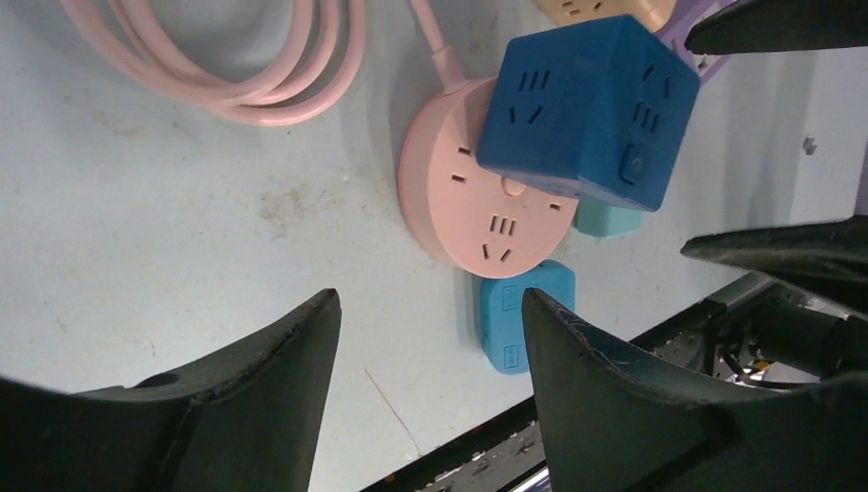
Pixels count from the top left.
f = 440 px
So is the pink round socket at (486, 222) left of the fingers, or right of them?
Right, no doubt.
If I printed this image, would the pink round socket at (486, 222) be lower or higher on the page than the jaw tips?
The pink round socket at (486, 222) is higher in the image.
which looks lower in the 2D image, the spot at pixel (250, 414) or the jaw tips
In the 2D image, the spot at pixel (250, 414) appears lower than the jaw tips.
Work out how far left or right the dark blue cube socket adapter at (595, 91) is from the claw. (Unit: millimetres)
Best guess: 57 mm right.
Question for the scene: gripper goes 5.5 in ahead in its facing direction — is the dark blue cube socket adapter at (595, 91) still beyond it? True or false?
False
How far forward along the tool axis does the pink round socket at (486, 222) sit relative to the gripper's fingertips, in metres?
0.065 m from the fingertips.
